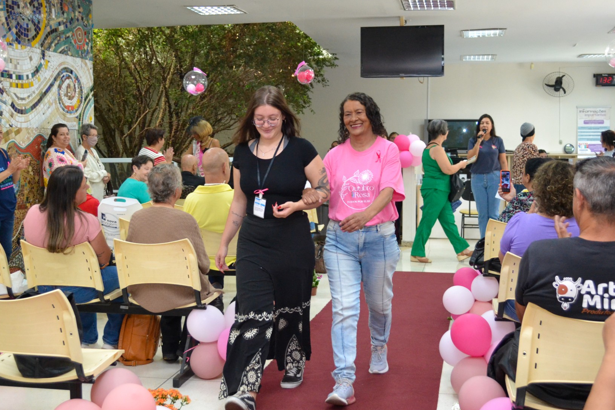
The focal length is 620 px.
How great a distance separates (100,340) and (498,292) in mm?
2719

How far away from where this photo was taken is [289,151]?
3005 mm

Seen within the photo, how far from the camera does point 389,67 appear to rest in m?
9.34

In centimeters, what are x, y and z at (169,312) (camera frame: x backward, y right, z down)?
(-348, -77, 61)

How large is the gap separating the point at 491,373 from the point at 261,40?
10.6 m

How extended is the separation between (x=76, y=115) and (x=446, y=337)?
6238 mm

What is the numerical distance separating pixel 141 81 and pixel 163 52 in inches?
31.0

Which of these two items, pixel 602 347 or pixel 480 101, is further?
pixel 480 101

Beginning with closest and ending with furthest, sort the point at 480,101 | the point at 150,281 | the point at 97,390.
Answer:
the point at 97,390 < the point at 150,281 < the point at 480,101

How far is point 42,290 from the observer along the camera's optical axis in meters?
3.59

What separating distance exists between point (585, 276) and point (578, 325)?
0.55ft

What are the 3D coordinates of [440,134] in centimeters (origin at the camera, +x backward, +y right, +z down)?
(-681, 145, -77)

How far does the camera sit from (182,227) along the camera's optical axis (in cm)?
350

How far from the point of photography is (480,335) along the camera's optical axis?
9.83 feet

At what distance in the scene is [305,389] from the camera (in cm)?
330

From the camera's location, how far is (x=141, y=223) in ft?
11.5

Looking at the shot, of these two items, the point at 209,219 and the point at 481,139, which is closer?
the point at 209,219

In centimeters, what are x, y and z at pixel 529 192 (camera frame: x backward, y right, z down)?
(-409, 146, -8)

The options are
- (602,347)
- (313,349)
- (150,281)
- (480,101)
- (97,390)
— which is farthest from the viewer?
(480,101)

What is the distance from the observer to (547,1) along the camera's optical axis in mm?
8348

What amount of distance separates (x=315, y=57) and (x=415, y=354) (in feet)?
31.5

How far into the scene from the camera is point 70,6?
793cm

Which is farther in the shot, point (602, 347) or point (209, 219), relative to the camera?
point (209, 219)
